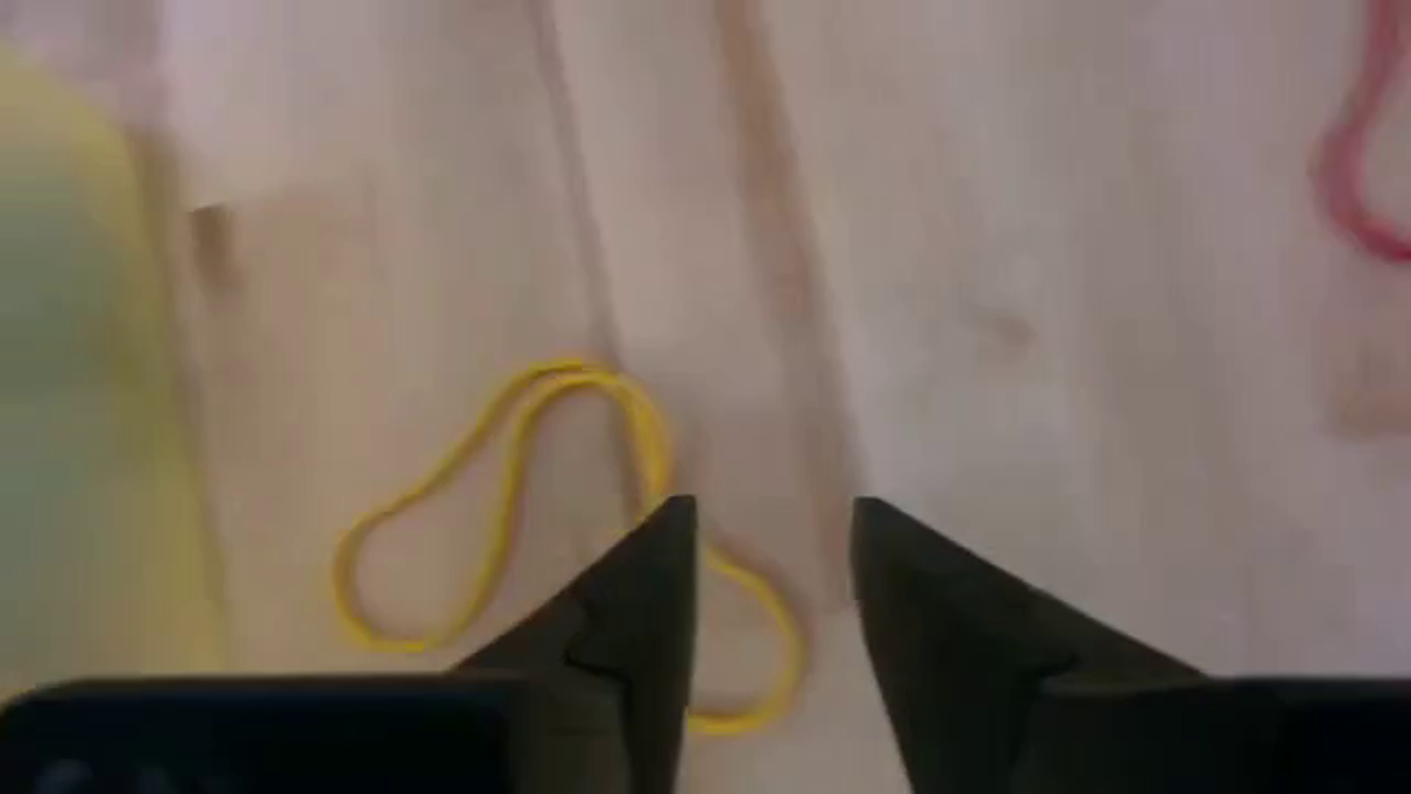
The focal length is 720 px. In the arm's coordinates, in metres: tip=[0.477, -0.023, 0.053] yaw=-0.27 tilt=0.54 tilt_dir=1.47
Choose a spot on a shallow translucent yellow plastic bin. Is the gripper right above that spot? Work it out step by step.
Shallow translucent yellow plastic bin: at (111, 609)
Where the gripper would land: (779, 529)
Offset right in the picture ~ -0.142 m
Offset up in the picture ~ -0.016 m
Picture right, in the arm's axes = (cos(yaw), sin(yaw)) = (cos(-0.27), sin(-0.27)) = (0.964, -0.267)
Picture up, in the arm's axes = (-sin(yaw), cos(yaw)) = (0.267, 0.964)
Move = offset right * picture right + offset up * picture up = -0.142 * (0.964, -0.267) + (-0.016) * (0.267, 0.964) = (-0.141, 0.022) m
New position = tip + move = (0.477, -0.023) + (-0.141, 0.022) = (0.336, -0.001) m
Length of the move = sqrt((-0.141)**2 + 0.022**2) = 0.143 m
Lined up (within 0.02 m)? 0.143 >= 0.02, so no
